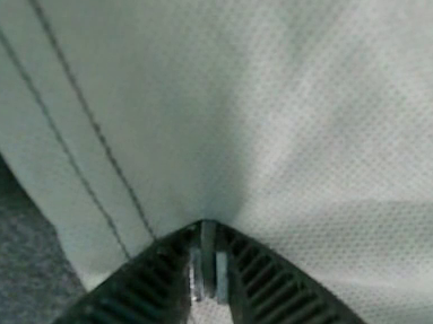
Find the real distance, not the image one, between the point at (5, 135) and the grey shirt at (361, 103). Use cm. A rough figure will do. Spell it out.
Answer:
nine centimetres
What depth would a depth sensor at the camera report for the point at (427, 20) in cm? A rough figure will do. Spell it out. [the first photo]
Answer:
eleven centimetres
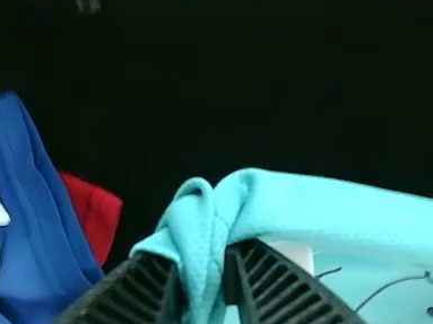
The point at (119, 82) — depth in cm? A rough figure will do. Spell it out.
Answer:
thirty-one centimetres
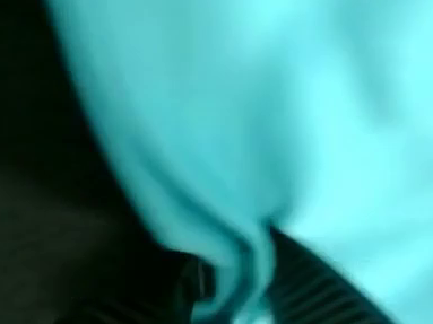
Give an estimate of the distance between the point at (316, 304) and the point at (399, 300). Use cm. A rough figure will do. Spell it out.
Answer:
six centimetres
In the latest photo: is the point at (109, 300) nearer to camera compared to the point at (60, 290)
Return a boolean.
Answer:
true
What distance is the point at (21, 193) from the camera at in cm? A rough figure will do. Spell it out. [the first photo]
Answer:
fourteen centimetres
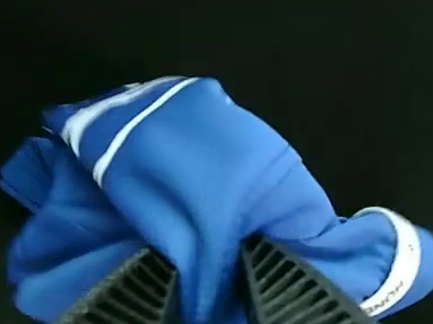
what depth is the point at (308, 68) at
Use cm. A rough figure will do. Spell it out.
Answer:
thirty-five centimetres
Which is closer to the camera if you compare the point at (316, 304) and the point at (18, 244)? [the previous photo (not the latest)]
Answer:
the point at (316, 304)
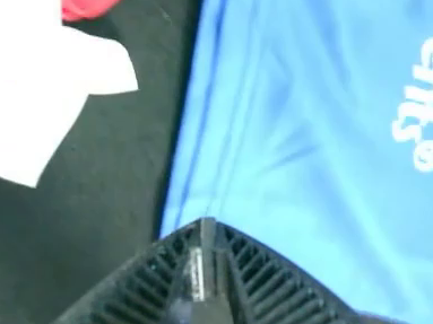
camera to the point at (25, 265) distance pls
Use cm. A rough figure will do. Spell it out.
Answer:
twenty-four centimetres
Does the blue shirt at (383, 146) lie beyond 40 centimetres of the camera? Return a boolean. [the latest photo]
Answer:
false
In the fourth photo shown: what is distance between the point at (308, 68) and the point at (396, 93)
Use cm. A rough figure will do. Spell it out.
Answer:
seven centimetres
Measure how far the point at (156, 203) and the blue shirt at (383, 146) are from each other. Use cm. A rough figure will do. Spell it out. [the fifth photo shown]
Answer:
ten centimetres
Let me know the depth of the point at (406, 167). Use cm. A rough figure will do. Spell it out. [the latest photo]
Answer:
twenty-one centimetres
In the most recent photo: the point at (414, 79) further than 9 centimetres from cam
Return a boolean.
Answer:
true
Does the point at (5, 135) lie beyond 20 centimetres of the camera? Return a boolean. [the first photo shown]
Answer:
false
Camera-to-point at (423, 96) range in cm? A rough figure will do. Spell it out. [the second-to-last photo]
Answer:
thirty-four centimetres
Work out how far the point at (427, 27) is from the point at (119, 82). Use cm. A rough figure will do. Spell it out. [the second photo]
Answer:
eighteen centimetres
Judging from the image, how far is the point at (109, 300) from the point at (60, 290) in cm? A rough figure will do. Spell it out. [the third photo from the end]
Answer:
four centimetres
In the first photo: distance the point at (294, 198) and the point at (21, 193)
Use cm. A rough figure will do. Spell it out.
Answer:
seven centimetres
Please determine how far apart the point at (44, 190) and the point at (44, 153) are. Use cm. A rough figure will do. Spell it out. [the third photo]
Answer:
one centimetre
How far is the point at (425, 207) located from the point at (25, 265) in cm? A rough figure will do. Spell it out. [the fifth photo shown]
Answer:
eighteen centimetres
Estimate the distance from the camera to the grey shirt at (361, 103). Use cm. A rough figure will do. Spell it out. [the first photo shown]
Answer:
twelve centimetres
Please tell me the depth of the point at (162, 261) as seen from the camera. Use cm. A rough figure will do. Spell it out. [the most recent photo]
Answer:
eleven centimetres
